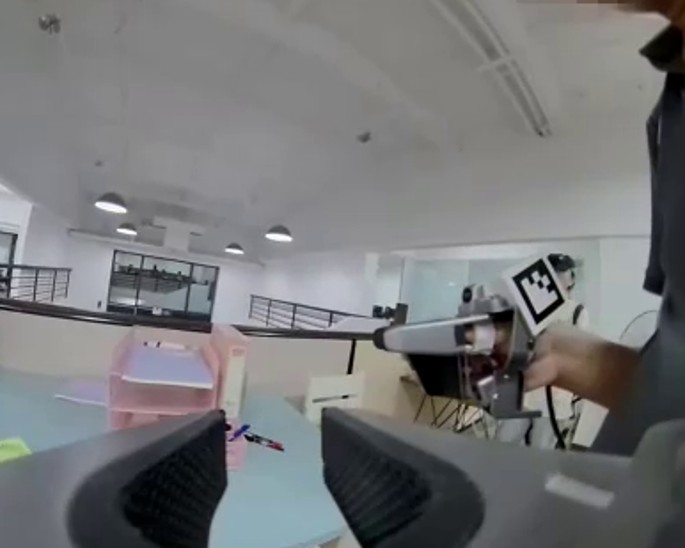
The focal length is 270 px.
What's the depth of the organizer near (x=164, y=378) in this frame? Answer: roughly 0.422 m
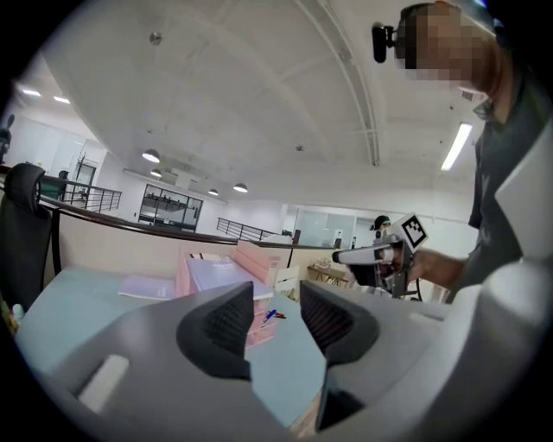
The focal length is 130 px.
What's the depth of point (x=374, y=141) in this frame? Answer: roughly 2.133 m
